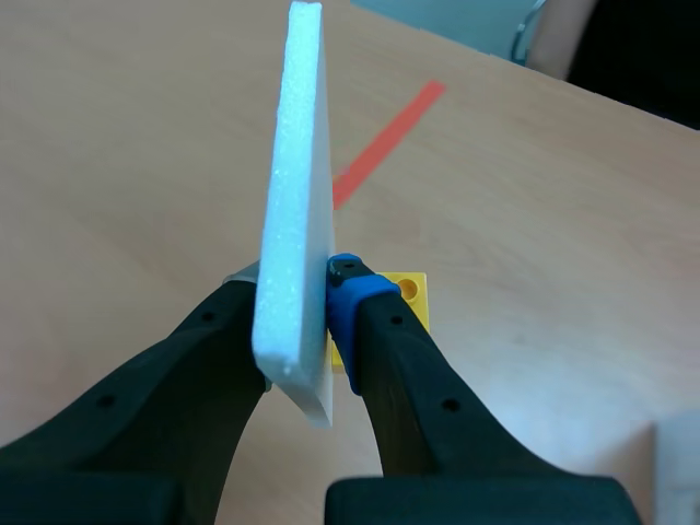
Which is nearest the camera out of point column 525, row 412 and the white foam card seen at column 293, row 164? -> the white foam card seen at column 293, row 164
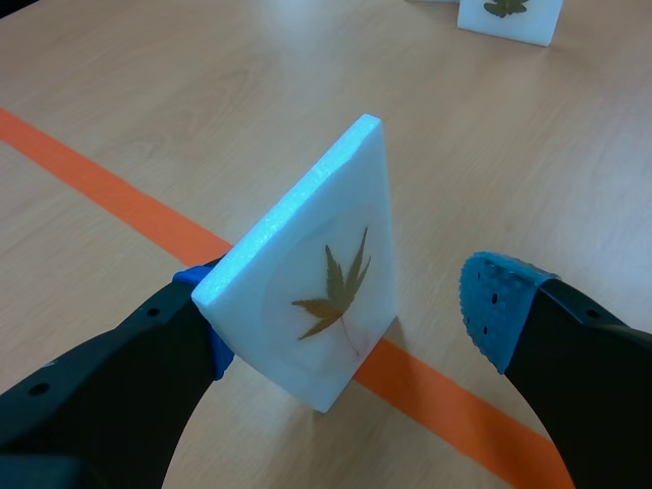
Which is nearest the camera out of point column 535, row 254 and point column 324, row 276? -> point column 324, row 276
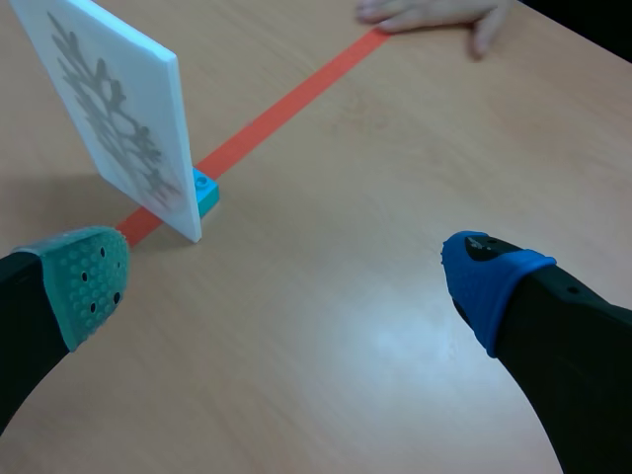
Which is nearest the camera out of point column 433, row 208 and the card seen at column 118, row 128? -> the card seen at column 118, row 128
